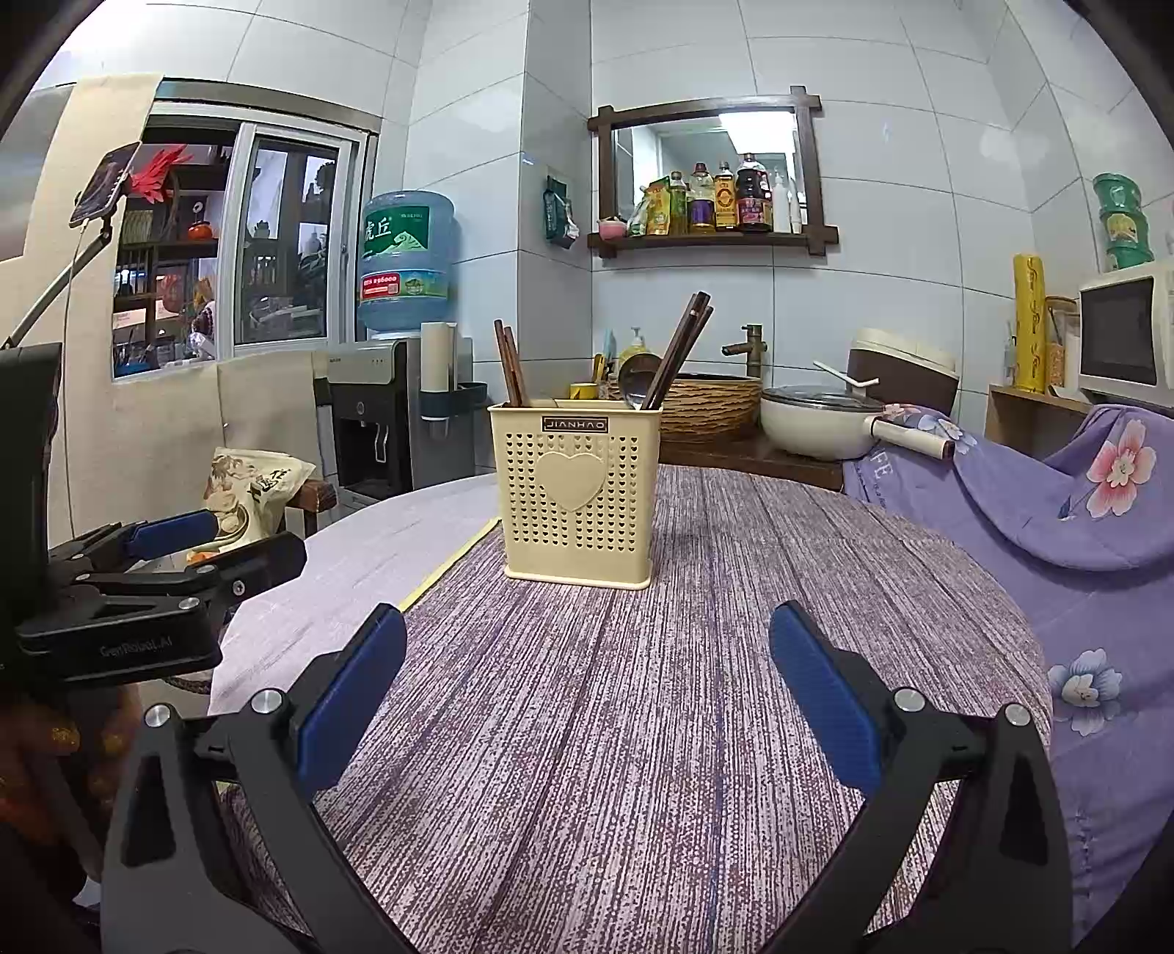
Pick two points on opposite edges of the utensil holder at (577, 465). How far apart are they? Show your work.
Physical size ≈ 13.1 cm
Edges: (499, 488), (654, 496)
Apparent size = √((654 - 499)² + (496 - 488)²) = 155 px
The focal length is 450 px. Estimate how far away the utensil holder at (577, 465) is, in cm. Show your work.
Depth = focal length × physical size / apparent size = 450 × 13.1 / 155 = 38.0 cm
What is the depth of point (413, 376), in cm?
102.1
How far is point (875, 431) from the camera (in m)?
0.735
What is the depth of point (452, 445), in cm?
119.1
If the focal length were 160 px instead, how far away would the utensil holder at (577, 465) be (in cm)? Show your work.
Depth = focal length × physical size / apparent size = 160 × 13.1 / 155 = 13.5 cm
